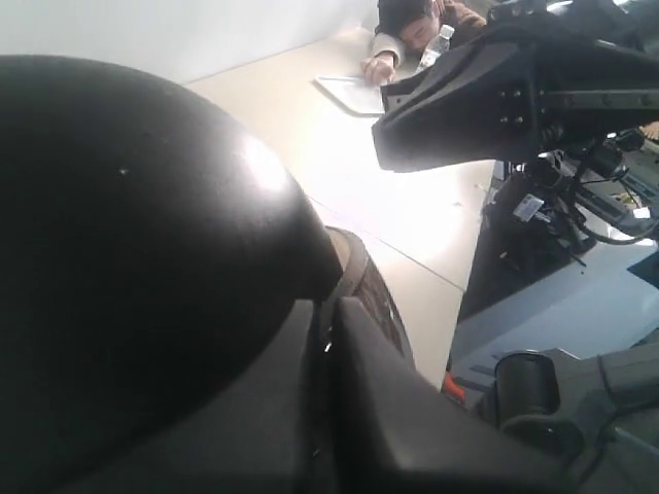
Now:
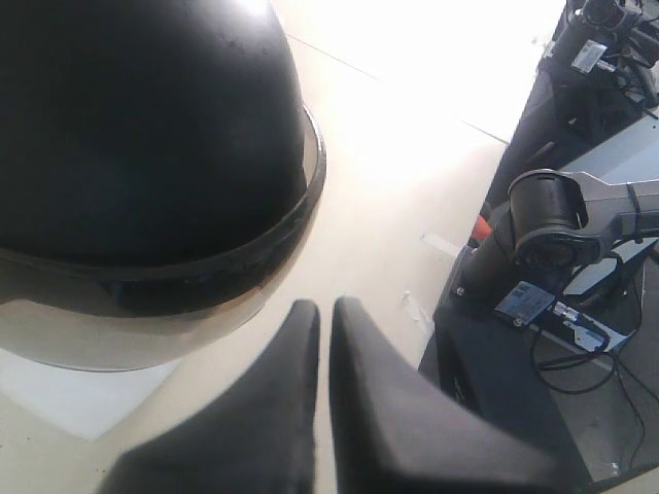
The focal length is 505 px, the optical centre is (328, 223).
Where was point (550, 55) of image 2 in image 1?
[493, 202]
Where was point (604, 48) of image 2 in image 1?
[542, 202]
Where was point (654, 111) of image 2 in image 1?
[581, 258]
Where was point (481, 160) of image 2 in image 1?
[441, 306]
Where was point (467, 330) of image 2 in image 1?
out of view
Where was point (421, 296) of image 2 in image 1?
hidden
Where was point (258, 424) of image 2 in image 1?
on the gripper
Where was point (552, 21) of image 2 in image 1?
[491, 168]
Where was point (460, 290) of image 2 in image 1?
hidden
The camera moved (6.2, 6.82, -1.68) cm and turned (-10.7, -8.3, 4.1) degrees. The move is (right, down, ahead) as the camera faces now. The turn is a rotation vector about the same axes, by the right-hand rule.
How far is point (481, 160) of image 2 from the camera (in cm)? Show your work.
Match in image 1: (441, 306)
Lens distortion: small
Corrected for the turn = (441, 306) rotated by (10.7, 8.3, -4.1) degrees = (522, 201)
Disparity in x = 522 - 481 = 41 px
Pixels from centre = 522 - 328 = 194 px
Depth = (focal length × move right - pixels from centre × move ahead) / disparity = (505 × 6.2 - 194 × (-1.68)) / 41 = (3131 - (-325.92)) / 41 = 3456.92 / 41 = 84.3 cm
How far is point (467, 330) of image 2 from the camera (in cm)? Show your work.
Match in image 1: out of view, so can't triangulate
Estimated depth ≈ 57.5 cm
